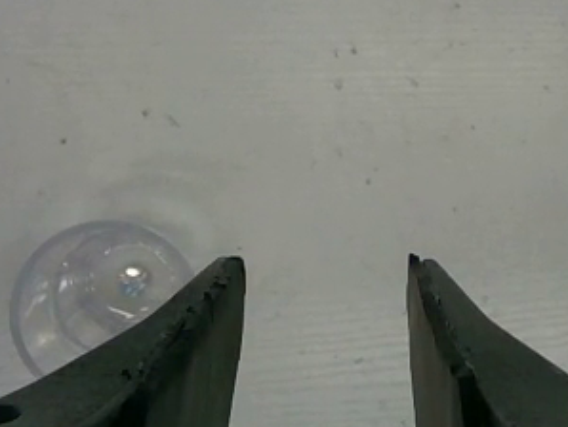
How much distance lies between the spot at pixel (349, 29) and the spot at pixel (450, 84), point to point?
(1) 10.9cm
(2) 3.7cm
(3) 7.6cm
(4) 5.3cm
4
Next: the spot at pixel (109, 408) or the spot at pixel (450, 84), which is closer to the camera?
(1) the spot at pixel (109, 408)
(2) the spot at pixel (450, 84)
1
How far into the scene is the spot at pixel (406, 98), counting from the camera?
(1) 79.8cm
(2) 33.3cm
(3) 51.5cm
2
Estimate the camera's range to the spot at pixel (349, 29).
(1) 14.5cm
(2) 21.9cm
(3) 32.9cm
3
